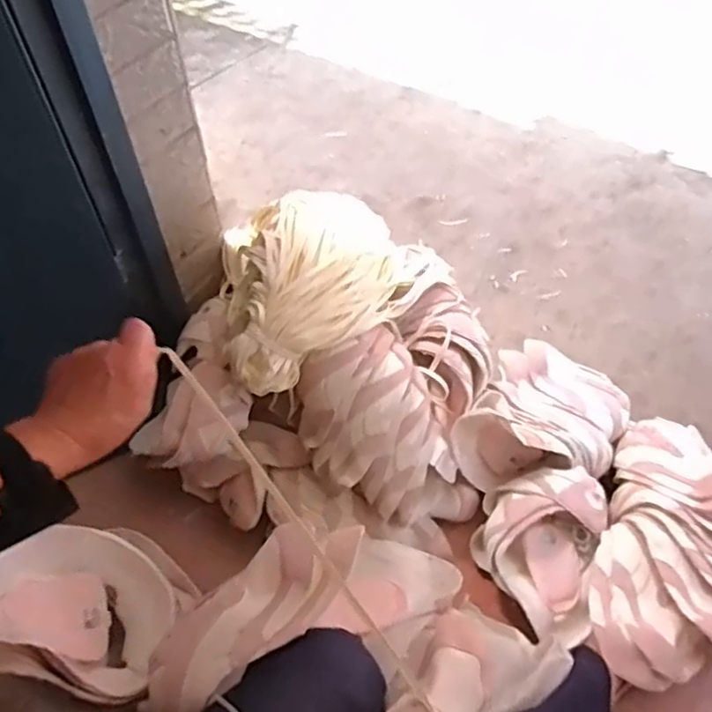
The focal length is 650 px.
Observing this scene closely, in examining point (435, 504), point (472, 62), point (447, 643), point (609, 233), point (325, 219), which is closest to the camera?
point (447, 643)

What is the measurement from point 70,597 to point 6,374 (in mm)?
330

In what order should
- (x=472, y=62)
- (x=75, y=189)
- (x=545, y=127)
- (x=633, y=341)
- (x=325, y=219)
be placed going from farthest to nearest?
(x=472, y=62) → (x=545, y=127) → (x=633, y=341) → (x=325, y=219) → (x=75, y=189)

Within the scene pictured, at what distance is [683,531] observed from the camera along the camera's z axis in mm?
921

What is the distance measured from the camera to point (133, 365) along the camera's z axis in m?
0.48

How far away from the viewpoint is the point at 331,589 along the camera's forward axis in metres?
0.62

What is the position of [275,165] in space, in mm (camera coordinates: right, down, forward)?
(-221, -524, 1795)

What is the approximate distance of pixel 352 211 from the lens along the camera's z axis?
991mm

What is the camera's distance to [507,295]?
1.41m

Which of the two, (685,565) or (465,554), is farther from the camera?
(465,554)

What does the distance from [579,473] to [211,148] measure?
4.191ft

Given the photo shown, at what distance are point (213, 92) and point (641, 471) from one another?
64.22 inches

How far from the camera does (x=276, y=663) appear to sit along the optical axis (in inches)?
22.49

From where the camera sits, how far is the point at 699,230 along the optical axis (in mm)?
1647

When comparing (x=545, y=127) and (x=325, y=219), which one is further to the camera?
(x=545, y=127)

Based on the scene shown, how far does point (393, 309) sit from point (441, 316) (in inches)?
4.01

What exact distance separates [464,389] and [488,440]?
0.280 feet

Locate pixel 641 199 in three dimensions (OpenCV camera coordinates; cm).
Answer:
(74.8, -40.9, 171.1)

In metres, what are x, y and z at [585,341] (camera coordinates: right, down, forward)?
(0.474, -0.030, 1.350)

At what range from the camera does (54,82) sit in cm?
69.7

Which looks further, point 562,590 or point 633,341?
point 633,341

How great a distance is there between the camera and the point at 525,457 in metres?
1.04

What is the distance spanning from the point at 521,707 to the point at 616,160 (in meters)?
1.54
